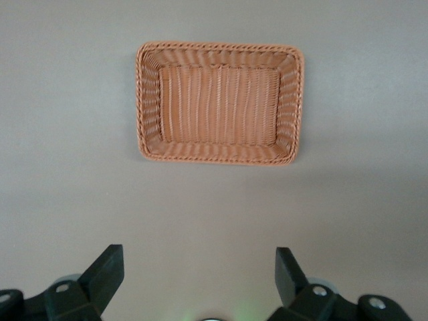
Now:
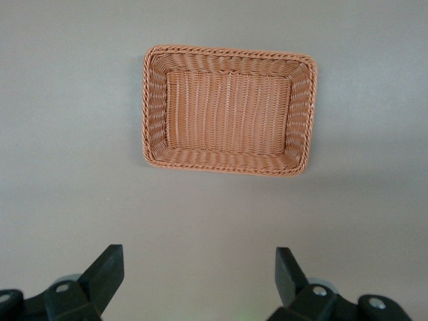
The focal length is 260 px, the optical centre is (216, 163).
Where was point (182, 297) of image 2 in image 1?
[182, 287]
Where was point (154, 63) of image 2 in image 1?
[145, 59]
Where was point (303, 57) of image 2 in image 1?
[289, 49]
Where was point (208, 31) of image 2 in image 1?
[197, 26]
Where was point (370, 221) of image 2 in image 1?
[362, 207]
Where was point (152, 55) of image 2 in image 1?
[143, 52]
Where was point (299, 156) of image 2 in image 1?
[290, 146]
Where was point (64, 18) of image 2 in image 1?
[58, 18]
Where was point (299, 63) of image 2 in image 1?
[287, 54]
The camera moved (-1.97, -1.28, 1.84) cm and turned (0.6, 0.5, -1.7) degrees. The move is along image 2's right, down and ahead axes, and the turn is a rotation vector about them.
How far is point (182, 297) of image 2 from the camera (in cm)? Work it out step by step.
Same point in image 1: (182, 287)
Lens distortion: small
Without the rotation = (182, 287) rotated by (-0.6, -0.5, 1.7) degrees = (176, 289)
Disparity in y = 289 - 297 = -8 px, too small to triangulate
Depth by eye ≈ 66.7 cm
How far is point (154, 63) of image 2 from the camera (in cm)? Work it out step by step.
Same point in image 1: (145, 59)
Lens distortion: small
Without the rotation = (145, 59) rotated by (-0.6, -0.5, 1.7) degrees = (146, 60)
Disparity in x = 146 - 154 = -8 px, too small to triangulate
Depth by eye ≈ 52.0 cm
